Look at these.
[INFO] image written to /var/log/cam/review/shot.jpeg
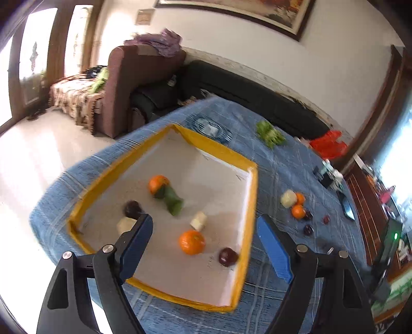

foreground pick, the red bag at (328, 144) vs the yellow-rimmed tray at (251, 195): The yellow-rimmed tray.
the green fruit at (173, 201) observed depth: 23.5 cm.
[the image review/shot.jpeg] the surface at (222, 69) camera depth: 144.5 cm.
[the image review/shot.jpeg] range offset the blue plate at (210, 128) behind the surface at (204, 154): 10.8 cm.
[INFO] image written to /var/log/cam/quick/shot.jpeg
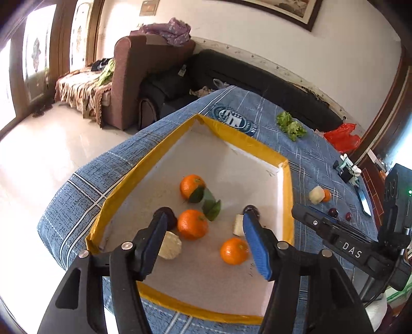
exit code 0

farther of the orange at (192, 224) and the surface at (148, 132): The surface at (148, 132).
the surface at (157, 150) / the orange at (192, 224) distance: 12.0 cm.
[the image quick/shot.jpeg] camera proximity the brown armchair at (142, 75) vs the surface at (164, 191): The surface at (164, 191).
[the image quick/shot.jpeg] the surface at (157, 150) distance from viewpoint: 22.6 cm.
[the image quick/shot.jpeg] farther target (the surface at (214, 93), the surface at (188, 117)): The surface at (214, 93).
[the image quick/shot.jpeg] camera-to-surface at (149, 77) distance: 113.3 cm.
